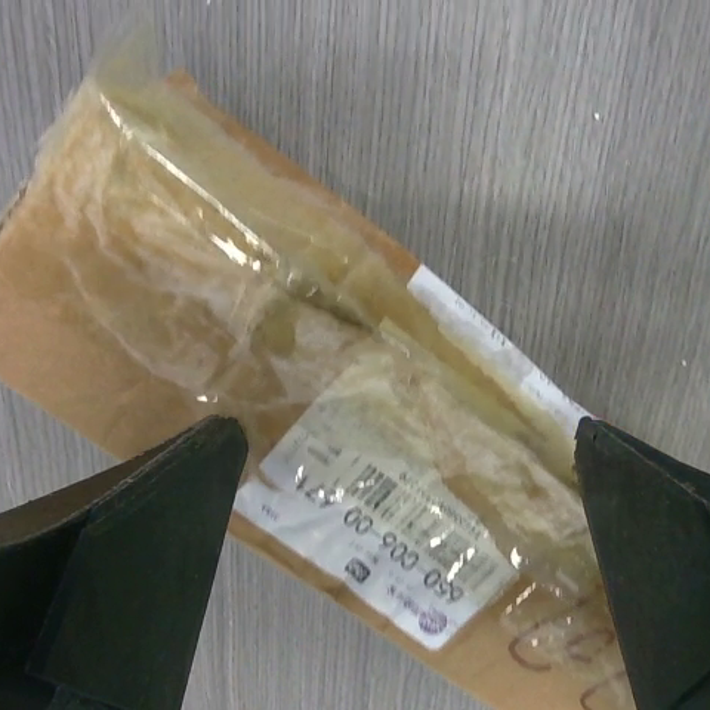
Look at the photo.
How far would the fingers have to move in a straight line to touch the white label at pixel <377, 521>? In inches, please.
about 1.2 inches
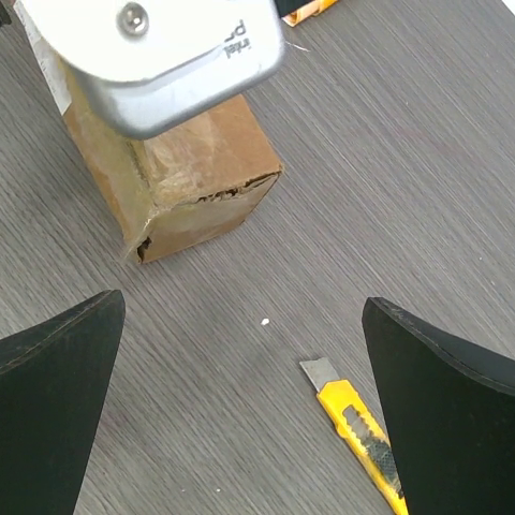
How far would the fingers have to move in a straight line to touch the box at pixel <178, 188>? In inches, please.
about 2.6 inches
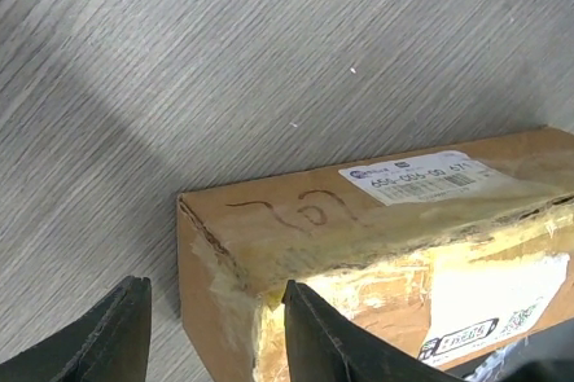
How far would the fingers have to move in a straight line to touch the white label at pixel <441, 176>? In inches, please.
about 5.2 inches
